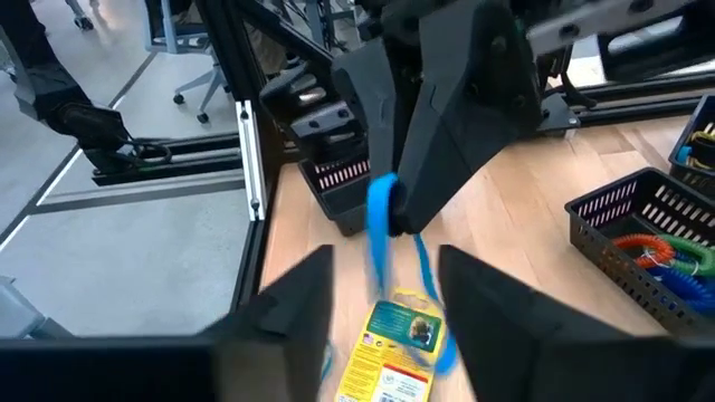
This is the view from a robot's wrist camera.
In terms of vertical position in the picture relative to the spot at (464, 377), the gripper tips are further up.
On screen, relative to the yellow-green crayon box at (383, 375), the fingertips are higher.
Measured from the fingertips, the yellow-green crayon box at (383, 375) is 23.1 centimeters away.
